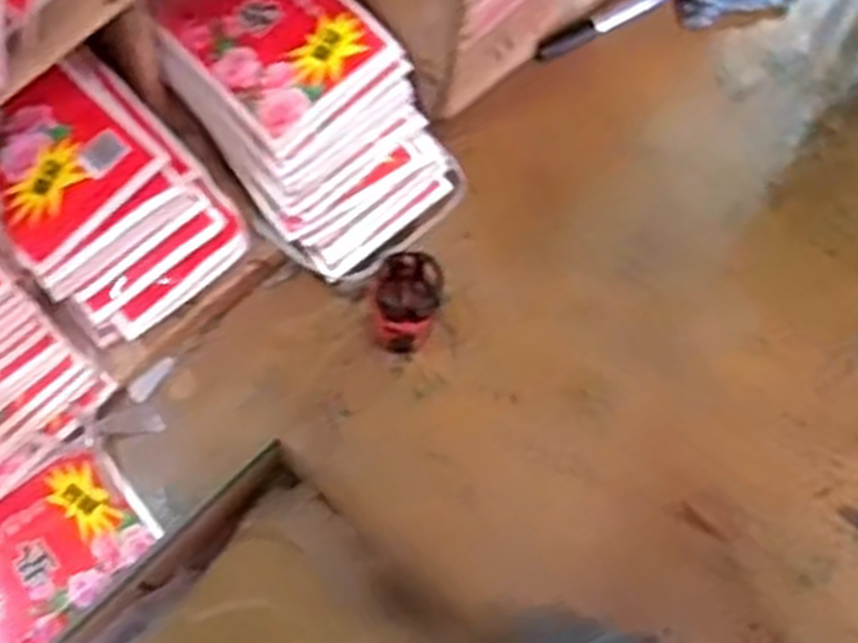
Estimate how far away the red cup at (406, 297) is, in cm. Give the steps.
Endpoints: (406, 249), (406, 356)
Real span: about 7.7 cm
Span in the image = 356 - 249 = 107 px
Focal length: about 1080 px
Distance from the camera = focal length * real span / span in the image = 1080 * 7.7 / 107 = 77.7 cm
